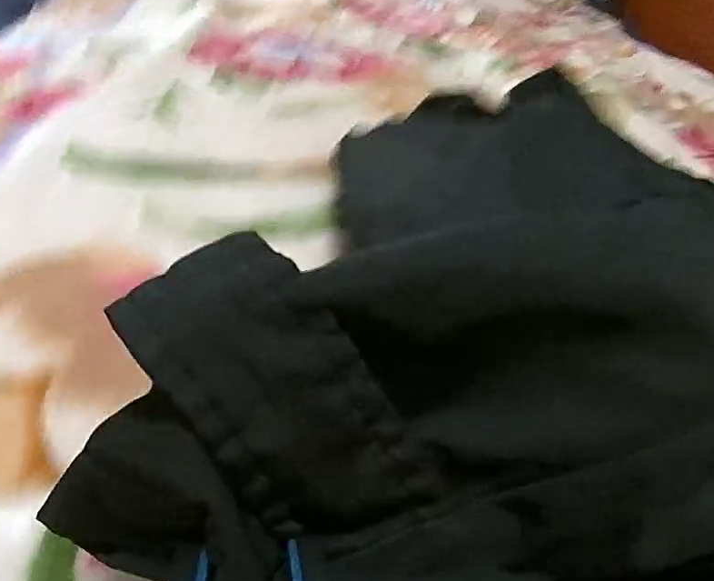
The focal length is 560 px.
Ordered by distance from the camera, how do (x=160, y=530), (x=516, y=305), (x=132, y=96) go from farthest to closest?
(x=132, y=96)
(x=516, y=305)
(x=160, y=530)

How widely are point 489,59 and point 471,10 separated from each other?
0.376m

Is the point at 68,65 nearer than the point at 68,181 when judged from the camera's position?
No

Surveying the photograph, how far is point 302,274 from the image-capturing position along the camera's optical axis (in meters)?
0.122

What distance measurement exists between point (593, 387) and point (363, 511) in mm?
65

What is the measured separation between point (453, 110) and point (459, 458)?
0.291m

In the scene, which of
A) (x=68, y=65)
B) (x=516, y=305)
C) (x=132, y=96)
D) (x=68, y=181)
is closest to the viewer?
(x=516, y=305)

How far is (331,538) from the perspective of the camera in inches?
4.48

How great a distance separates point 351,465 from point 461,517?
30 millimetres

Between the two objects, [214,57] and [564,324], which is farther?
[214,57]

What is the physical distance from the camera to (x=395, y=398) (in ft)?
0.408

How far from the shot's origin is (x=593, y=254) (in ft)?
0.458

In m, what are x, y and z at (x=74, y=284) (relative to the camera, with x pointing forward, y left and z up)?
(0.210, 0.114, 0.006)

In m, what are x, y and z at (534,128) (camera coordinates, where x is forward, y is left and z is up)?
(0.367, -0.124, 0.115)

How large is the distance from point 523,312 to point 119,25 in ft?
2.023

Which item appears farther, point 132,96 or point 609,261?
point 132,96

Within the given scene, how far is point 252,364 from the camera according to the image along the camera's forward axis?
0.113m

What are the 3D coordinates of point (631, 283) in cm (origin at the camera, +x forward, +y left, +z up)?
(13.7, -7.3, 0.5)

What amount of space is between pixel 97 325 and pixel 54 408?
0.041 metres

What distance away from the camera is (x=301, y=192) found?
288 mm

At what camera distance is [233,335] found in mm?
113

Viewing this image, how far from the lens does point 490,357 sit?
129 millimetres

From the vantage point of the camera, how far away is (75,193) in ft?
0.861
